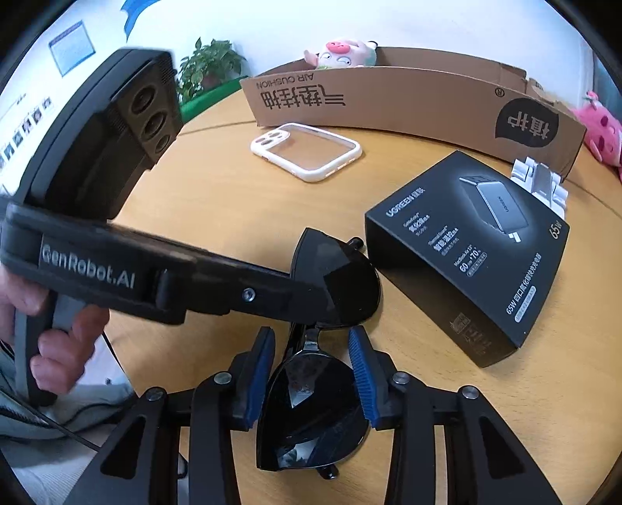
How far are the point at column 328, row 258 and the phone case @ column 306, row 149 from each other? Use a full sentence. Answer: Going straight from the point at column 328, row 258 to the phone case @ column 306, row 149 covers 185 mm.
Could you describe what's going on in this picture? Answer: A hand-held gripper with blue-padded jaws is poised around a pair of dark sunglasses on a light wooden table. Nearby are a clear phone case with a white frame, a black UGREEN box and a long brown cardboard box. A potted plant and a couple of pink-and-white or pink toys can be seen toward the back.
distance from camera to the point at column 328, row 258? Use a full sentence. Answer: The distance between the lens and the point at column 328, row 258 is 130 mm.
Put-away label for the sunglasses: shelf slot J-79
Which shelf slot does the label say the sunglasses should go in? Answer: The label says the sunglasses should go in shelf slot J-79.
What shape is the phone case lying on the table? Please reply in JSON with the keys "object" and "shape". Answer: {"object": "phone case", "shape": "rectangle with rounded corners"}
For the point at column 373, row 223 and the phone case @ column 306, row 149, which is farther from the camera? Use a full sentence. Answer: From the camera's viewpoint, the farther of the point at column 373, row 223 and the phone case @ column 306, row 149 is the phone case @ column 306, row 149.
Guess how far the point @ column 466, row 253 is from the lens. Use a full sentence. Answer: The depth of the point @ column 466, row 253 is 94 mm.
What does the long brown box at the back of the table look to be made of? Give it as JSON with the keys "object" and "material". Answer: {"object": "long brown box", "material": "cardboard"}
